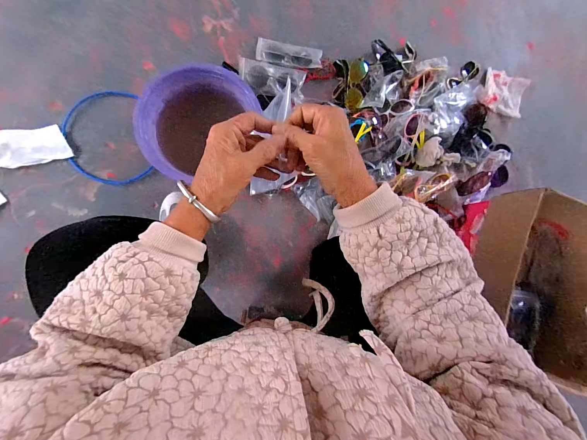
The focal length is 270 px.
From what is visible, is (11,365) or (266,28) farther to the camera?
(266,28)

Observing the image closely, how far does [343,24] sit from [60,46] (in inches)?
32.71

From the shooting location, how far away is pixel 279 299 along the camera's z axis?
756 mm

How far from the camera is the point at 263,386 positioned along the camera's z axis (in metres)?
0.186

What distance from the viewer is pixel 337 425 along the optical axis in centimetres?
15.9

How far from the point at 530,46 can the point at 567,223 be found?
0.669 metres

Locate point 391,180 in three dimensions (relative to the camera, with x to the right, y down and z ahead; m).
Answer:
(0.271, -0.108, 0.747)

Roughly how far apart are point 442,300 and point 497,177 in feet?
2.461

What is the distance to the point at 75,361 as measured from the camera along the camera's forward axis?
0.704ft

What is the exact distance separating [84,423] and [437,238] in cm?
30.7

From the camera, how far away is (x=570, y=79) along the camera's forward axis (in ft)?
2.812

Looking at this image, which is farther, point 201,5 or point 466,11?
point 466,11

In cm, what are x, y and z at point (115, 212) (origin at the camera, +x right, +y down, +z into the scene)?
(-48.1, -2.0, 73.5)

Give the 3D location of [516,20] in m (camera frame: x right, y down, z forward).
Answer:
(0.797, -0.713, 0.966)

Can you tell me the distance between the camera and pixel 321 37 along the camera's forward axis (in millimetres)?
837

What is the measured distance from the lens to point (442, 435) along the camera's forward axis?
143 millimetres

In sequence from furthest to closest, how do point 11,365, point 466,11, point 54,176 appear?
point 466,11 → point 54,176 → point 11,365

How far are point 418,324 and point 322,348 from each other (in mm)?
106

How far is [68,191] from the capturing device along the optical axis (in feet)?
2.339

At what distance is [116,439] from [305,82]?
32.76 inches

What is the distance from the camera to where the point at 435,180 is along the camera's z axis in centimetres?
75.2

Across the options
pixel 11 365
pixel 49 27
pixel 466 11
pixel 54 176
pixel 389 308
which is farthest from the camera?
pixel 466 11

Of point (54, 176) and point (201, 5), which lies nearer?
point (54, 176)
